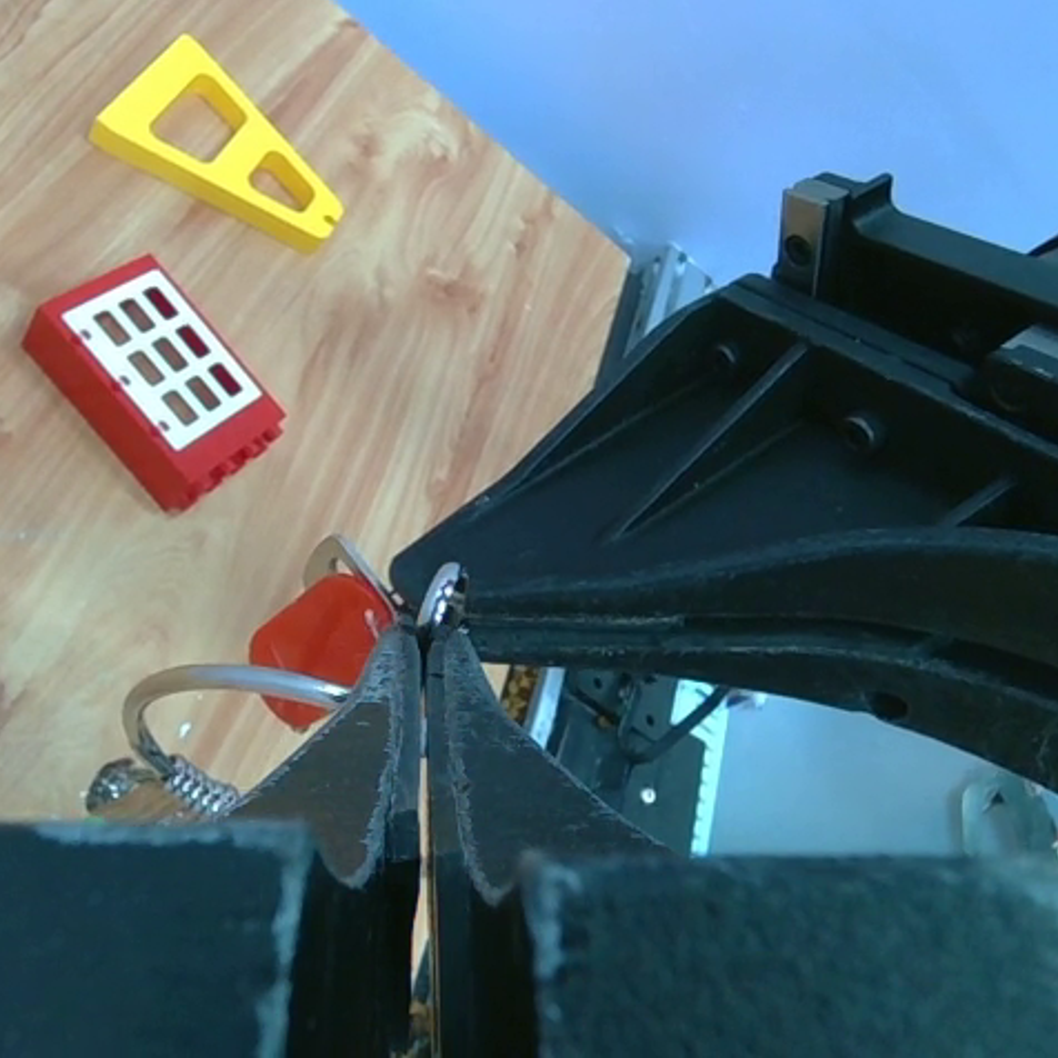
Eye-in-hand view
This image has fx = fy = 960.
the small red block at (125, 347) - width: 0.068 m
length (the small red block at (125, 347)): 0.100 m
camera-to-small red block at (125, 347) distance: 0.405 m
